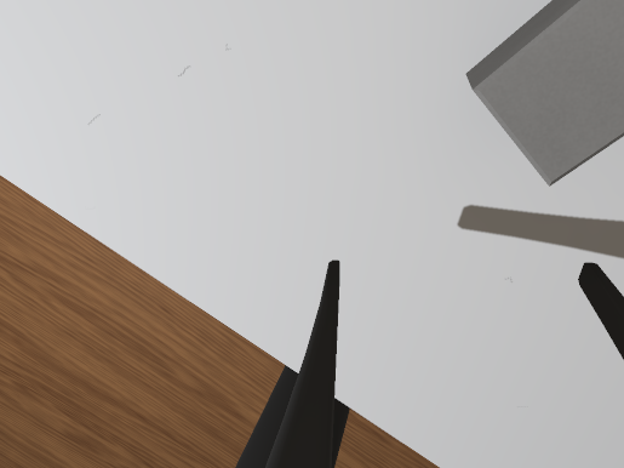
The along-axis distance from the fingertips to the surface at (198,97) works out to 53 mm.
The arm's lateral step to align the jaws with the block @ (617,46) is 21 mm right.
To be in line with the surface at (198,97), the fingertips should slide 82 mm left.
